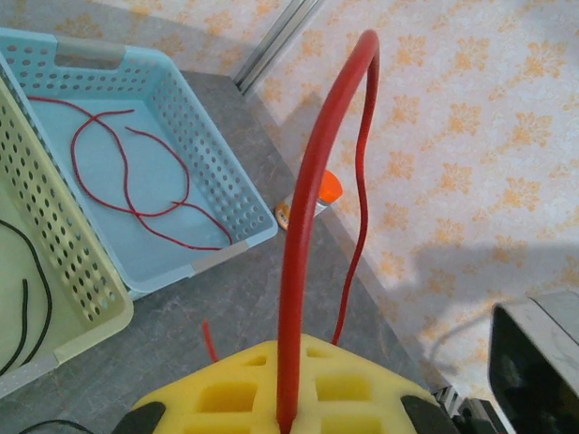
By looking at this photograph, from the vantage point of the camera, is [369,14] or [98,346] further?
[369,14]

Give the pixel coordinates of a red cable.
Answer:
(306, 208)

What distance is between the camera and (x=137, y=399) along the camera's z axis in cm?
33.5

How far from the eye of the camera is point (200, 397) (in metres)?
0.065

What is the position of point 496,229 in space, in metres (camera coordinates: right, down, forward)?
(0.328, 0.019, 0.583)

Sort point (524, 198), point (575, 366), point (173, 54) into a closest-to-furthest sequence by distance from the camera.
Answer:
1. point (575, 366)
2. point (524, 198)
3. point (173, 54)

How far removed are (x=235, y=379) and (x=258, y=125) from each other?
680 mm

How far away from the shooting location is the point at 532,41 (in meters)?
0.509

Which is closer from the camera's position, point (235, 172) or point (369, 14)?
point (235, 172)

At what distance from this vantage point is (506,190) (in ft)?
1.854

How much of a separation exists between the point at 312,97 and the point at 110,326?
22.60 inches

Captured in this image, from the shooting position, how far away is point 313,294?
56.5 centimetres

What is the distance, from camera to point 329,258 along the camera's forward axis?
0.639 meters

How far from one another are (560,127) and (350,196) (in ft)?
1.122

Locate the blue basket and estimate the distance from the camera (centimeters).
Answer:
[203, 260], 35.9 centimeters

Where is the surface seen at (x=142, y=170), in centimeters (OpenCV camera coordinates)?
(-18.9, -6.0, 47.4)

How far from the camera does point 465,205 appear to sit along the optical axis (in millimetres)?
603

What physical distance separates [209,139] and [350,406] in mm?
463

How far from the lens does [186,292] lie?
0.425m
